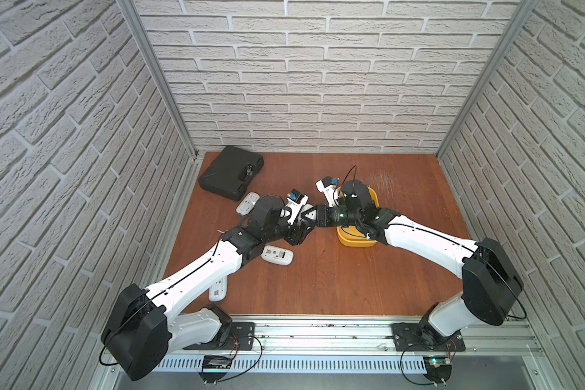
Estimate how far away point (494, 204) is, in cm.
91.0
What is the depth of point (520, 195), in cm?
80.0
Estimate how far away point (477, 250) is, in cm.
47.6
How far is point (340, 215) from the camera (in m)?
0.710
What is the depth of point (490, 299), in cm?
43.4
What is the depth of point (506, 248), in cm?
85.8
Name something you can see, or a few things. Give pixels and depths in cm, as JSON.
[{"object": "white mouse", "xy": [218, 293], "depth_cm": 81.5}, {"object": "aluminium base rail", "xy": [330, 344], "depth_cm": 75.2}, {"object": "black carrying case", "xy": [228, 175], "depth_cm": 107.0}]
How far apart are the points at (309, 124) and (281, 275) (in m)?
0.637
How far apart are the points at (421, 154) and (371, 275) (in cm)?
66.8
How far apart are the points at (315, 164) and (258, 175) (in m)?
0.261
